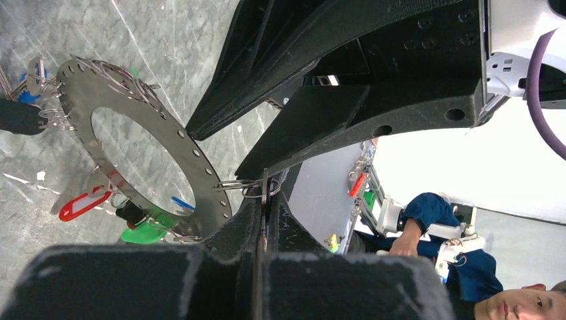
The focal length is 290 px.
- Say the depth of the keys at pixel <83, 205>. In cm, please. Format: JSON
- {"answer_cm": 26.5}
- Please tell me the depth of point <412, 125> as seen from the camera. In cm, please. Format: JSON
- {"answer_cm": 13.7}
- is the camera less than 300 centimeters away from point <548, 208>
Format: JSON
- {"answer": true}
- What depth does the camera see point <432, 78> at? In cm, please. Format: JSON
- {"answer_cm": 13.0}
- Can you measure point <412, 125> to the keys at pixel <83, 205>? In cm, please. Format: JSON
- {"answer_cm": 28.4}
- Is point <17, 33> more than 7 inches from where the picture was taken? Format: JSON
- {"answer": true}
